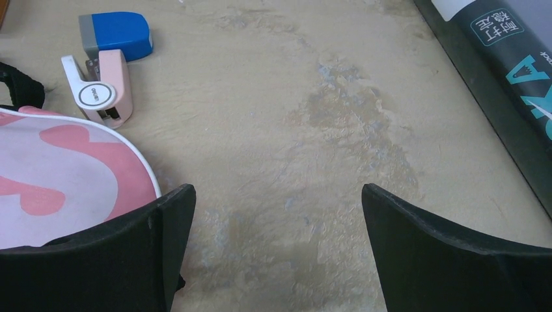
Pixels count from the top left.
Operator: How far left/right must the TCP travel to sit in line with the pink bag seen at x=77, y=178?
a. right by 11.4 cm b. left by 11.4 cm
Robot: b
Operator: How far would my fingertips travel in a straight line to get to the black strap seen at x=27, y=94?
a. 19.3 cm b. 11.1 cm
Robot: a
Operator: how far do I still have to push forward to be even with the pink bag seen at x=77, y=178
Robot: 1.0 cm
